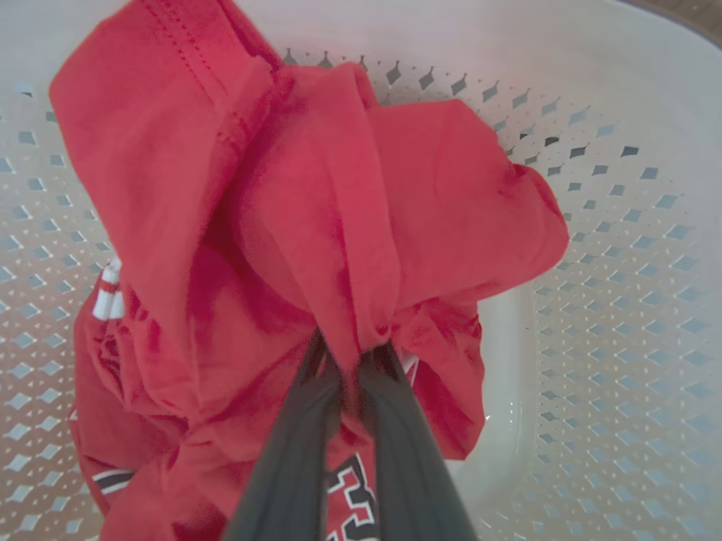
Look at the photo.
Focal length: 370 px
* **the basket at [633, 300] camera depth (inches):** 5.9
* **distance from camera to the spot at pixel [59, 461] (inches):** 6.8
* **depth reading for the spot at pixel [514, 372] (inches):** 8.2
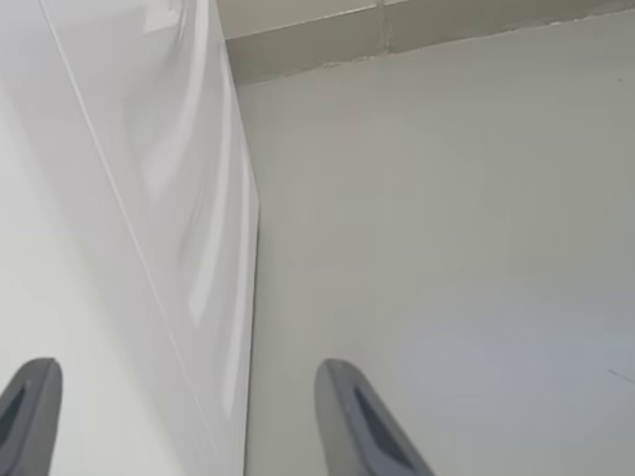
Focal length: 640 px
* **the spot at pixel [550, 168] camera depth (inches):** 27.4
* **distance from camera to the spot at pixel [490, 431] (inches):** 19.0
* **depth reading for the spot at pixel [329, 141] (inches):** 31.5
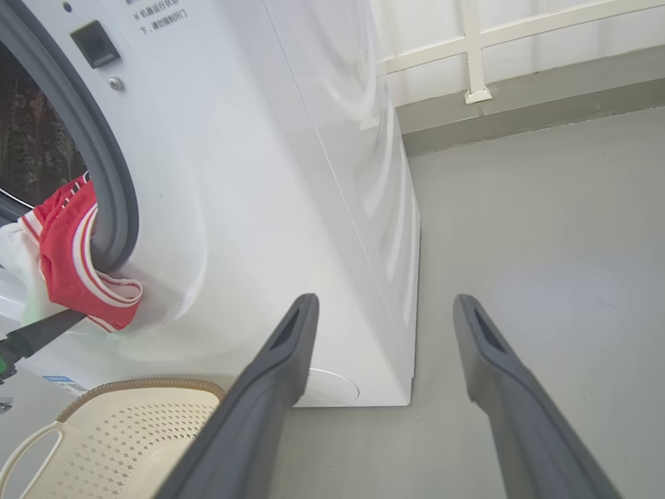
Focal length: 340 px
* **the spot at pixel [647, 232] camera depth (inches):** 18.8
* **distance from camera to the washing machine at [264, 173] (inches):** 8.8
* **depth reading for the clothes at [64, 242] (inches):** 13.2
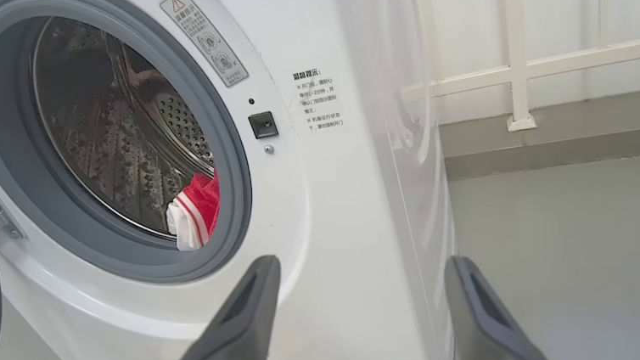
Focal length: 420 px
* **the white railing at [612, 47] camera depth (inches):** 37.1
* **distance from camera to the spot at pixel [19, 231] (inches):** 21.5
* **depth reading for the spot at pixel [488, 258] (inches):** 31.2
